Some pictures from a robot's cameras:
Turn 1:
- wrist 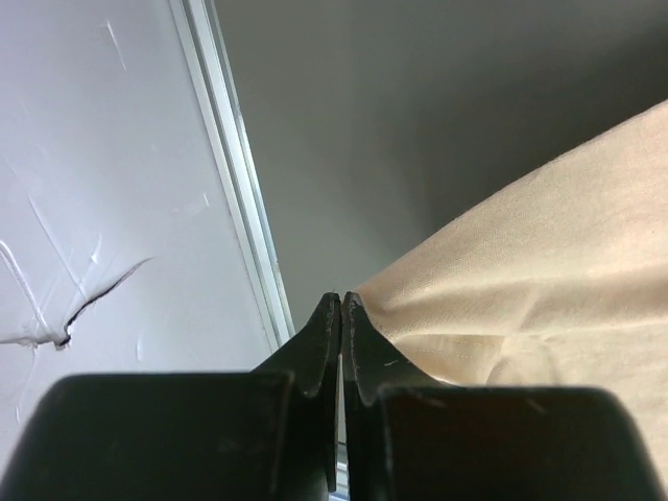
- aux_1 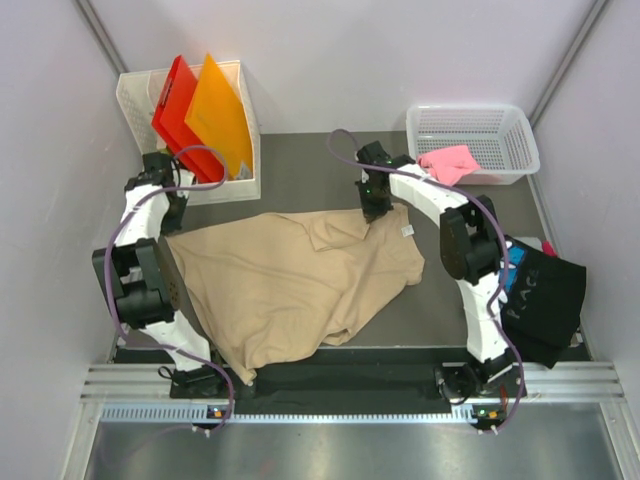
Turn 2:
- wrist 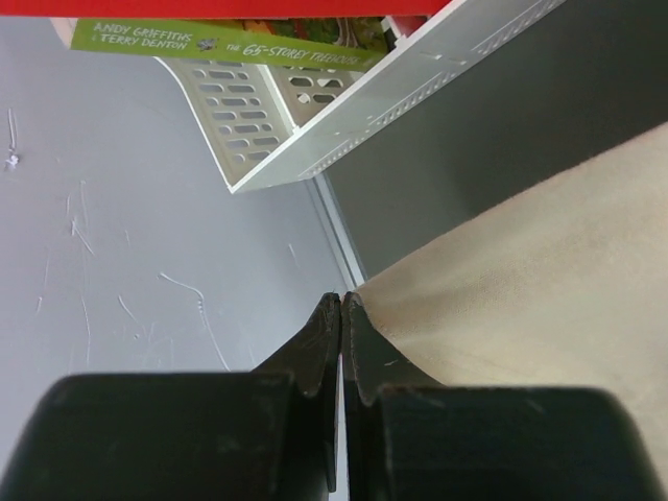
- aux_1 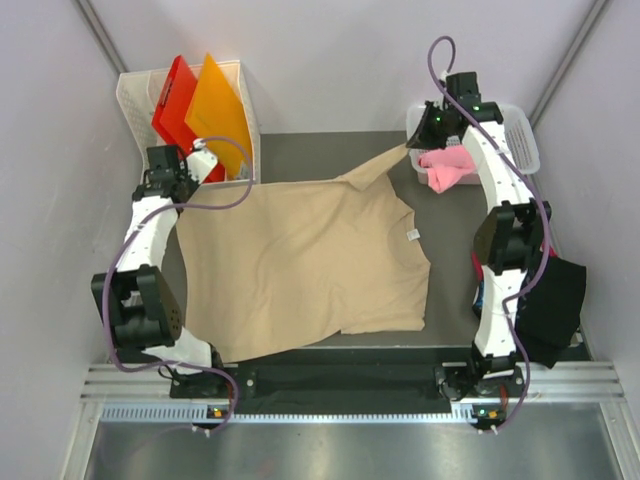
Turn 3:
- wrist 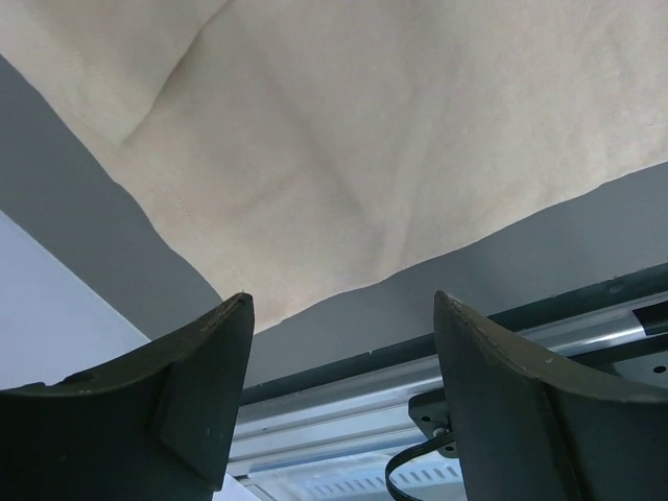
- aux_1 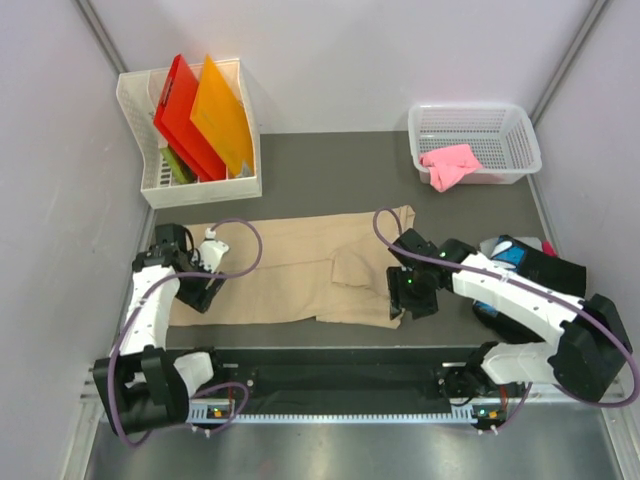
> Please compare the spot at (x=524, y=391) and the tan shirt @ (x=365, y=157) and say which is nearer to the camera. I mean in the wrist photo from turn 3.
The spot at (x=524, y=391).
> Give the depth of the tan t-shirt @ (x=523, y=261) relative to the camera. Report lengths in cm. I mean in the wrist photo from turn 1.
16.5 cm.
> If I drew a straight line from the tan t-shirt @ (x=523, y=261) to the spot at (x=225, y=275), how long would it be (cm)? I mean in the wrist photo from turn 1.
26.0 cm.
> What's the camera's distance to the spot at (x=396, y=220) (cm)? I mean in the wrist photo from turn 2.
32.1 cm.
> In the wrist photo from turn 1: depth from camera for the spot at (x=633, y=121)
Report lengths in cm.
14.5 cm.
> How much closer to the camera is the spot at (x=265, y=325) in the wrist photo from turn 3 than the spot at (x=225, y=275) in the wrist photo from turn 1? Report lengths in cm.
9.7 cm.
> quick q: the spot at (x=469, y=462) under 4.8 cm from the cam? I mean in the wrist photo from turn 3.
Nope.
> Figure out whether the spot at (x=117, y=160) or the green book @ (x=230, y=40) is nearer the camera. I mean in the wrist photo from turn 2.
The green book @ (x=230, y=40).
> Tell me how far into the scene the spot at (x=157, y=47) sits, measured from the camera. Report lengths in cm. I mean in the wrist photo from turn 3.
16.8 cm.
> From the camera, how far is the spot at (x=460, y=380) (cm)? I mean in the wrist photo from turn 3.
11.3 cm.
